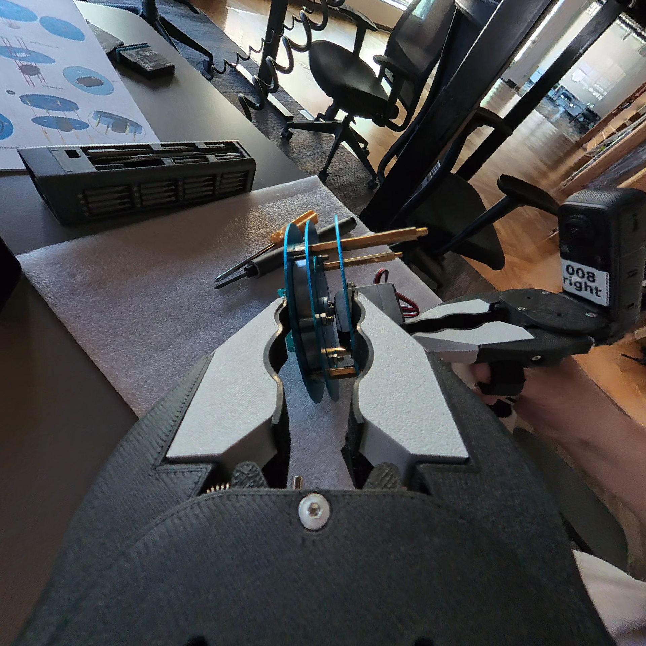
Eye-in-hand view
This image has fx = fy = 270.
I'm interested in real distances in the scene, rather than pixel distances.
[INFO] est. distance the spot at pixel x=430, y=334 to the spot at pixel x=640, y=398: 288.6 cm
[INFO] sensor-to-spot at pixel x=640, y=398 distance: 196.7 cm
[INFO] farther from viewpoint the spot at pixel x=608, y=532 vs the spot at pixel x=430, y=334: the spot at pixel x=608, y=532
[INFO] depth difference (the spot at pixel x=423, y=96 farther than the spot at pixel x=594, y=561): 276.5 cm
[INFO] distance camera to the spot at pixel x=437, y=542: 4.6 cm
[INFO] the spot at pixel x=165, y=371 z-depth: 18.2 cm
